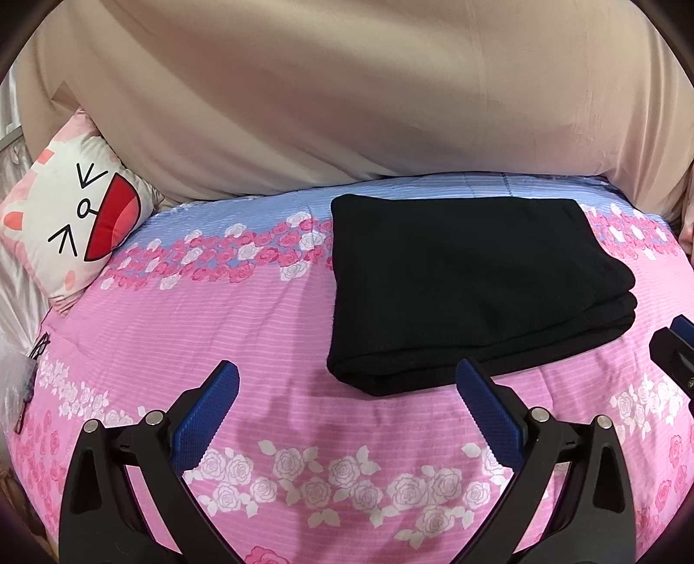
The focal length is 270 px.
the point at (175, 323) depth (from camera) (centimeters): 25.7
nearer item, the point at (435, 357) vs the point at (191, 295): point at (435, 357)
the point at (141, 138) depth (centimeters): 31.9
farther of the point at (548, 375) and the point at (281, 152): point at (281, 152)
